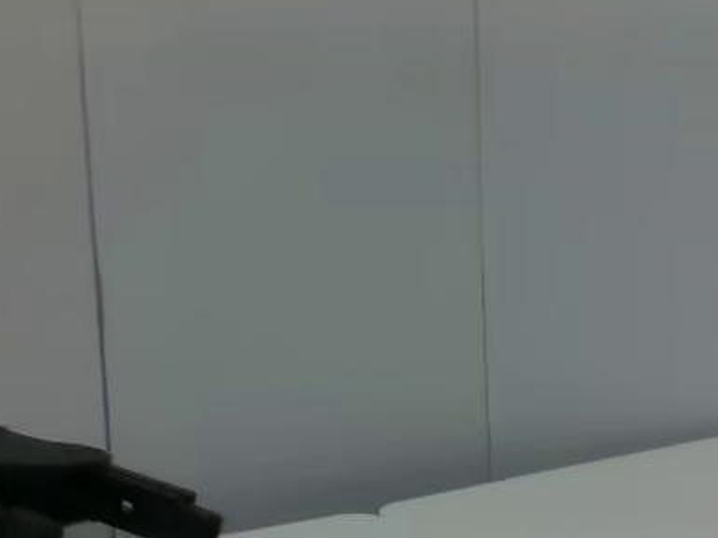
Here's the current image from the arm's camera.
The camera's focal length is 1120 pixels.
| farther from viewpoint the spot at (x=326, y=12) vs the spot at (x=704, y=237) | spot at (x=704, y=237) |
| farther from viewpoint the spot at (x=12, y=265) vs the spot at (x=533, y=217) | spot at (x=533, y=217) |
| farther from viewpoint the spot at (x=613, y=505) vs the spot at (x=663, y=418) | spot at (x=663, y=418) |
| camera-to-spot at (x=280, y=476) distance (cm) | 107.1 |
